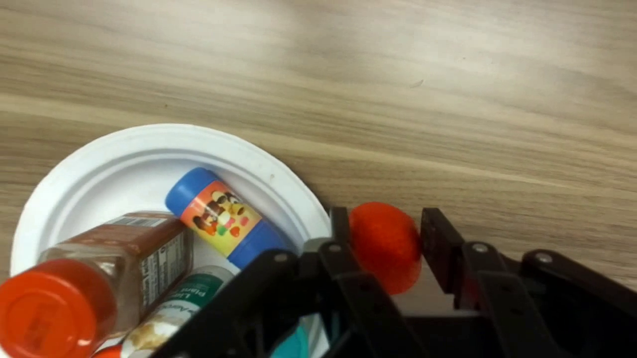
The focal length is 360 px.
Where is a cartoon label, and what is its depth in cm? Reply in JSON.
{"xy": [217, 215], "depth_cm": 21.0}
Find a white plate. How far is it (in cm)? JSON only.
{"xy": [113, 179], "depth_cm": 23.4}
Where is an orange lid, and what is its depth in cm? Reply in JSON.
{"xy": [58, 307], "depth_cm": 14.2}
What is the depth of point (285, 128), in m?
0.234
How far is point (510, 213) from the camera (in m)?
0.238
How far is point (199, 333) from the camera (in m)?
0.087
